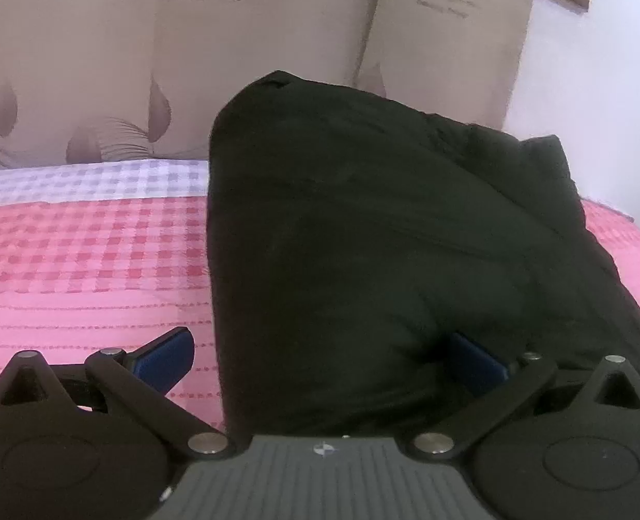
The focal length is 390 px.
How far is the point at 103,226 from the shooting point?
1.126ft

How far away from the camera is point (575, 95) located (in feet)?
1.625

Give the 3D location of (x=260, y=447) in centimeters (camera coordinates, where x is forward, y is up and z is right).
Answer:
(6.3, -3.4, -1.1)

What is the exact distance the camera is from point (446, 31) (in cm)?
38.7

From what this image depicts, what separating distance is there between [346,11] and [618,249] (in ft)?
1.601

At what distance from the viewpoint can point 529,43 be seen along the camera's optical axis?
0.439 meters

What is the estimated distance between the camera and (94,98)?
406 millimetres

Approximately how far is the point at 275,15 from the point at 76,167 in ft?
1.073

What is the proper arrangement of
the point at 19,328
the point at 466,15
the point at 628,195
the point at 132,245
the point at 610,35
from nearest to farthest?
the point at 19,328, the point at 132,245, the point at 466,15, the point at 610,35, the point at 628,195

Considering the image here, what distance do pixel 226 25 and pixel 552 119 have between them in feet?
1.678

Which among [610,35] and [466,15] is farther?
[610,35]

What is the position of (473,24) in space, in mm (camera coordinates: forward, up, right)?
(389, 294, 193)

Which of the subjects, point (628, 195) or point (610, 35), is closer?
point (610, 35)

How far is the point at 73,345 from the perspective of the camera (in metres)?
0.218

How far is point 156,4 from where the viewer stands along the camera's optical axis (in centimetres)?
31.3

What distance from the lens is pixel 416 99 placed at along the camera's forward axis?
447mm

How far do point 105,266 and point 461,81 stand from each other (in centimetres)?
46.7

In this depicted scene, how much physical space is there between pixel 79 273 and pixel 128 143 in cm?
24.3

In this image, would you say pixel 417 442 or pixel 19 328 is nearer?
pixel 417 442

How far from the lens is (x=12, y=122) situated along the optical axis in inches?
15.44

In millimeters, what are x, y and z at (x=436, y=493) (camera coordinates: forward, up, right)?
(51, -37, 18)

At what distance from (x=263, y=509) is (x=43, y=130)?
567mm

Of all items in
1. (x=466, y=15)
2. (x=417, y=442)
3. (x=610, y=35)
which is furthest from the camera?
(x=610, y=35)
